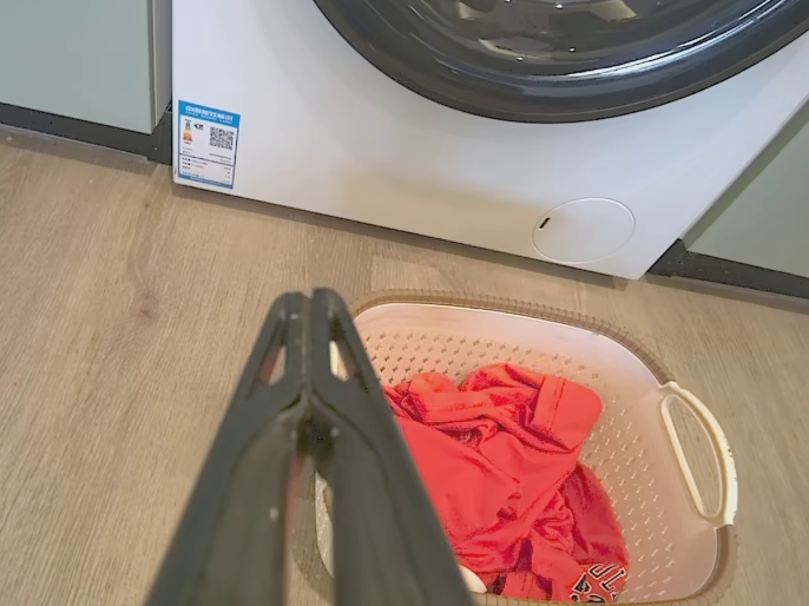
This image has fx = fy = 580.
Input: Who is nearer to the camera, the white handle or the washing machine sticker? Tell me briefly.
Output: The white handle, I think.
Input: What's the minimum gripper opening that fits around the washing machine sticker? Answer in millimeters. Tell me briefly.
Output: About 66 mm, judging by the image.
